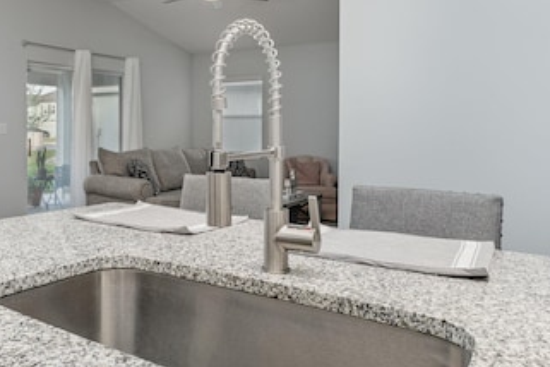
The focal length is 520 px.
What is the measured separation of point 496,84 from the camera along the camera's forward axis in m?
2.62

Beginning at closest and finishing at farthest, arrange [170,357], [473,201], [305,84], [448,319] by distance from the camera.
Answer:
[448,319] < [170,357] < [473,201] < [305,84]

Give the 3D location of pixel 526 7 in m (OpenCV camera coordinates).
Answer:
(1.10, -0.80, 2.52)

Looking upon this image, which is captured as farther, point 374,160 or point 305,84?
point 305,84

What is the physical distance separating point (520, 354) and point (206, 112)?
7350 millimetres

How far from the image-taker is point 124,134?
666 cm

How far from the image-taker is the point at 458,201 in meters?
1.71

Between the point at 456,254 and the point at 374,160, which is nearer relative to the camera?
the point at 456,254

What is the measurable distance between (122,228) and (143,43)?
6044 millimetres

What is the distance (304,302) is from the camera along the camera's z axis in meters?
1.01

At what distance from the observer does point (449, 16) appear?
2662mm

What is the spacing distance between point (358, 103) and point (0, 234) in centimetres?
206

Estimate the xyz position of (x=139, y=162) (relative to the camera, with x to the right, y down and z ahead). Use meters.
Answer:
(-1.49, -0.23, 5.53)

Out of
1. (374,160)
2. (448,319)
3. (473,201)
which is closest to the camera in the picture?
(448,319)

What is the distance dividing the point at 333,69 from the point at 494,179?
4.74 metres

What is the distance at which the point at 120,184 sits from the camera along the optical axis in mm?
5052

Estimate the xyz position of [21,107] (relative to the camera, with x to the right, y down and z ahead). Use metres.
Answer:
(-2.75, -0.82, 5.18)

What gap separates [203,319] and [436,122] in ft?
6.46

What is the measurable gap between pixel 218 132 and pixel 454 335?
0.60 meters

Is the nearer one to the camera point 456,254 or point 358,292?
point 358,292

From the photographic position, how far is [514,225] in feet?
8.74

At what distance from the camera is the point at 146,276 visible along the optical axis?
46.2 inches

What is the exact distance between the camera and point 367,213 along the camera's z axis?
1799 mm
